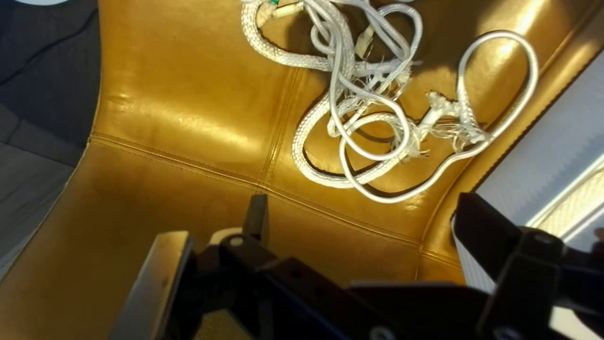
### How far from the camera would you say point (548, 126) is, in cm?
31.5

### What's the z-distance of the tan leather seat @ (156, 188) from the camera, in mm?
396

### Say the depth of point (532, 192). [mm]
300

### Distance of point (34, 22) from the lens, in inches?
42.7

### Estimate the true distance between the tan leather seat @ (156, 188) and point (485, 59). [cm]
36.8

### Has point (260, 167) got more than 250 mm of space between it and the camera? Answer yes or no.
Yes.

